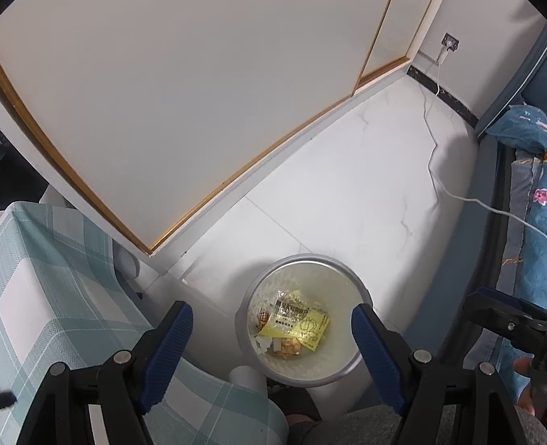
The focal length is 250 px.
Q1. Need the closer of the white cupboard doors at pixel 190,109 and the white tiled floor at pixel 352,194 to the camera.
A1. white cupboard doors

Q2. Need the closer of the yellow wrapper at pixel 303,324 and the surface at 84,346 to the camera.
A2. surface at 84,346

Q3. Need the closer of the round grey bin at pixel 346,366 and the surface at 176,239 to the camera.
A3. round grey bin at pixel 346,366

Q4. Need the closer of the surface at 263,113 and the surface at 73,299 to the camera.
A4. surface at 73,299

